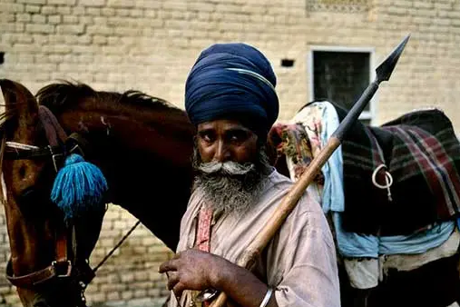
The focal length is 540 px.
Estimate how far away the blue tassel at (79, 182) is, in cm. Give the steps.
Edge pixels: (100, 169), (65, 218)
Physical size: about 24.4 cm
Size in the image = sqrt((100 - 65)^2 + (218 - 169)^2) = 60 px
Distance = focal length * physical size / size in the image = 540 * 24.4 / 60 = 219.6 cm
